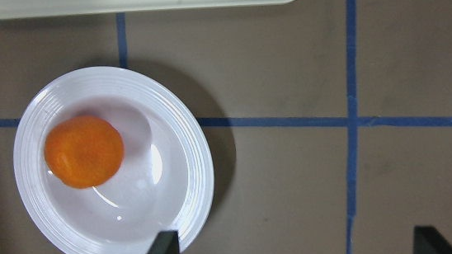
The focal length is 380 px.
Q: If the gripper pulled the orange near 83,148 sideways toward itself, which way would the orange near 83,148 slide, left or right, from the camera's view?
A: Right
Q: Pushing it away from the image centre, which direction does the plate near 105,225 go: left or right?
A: Left
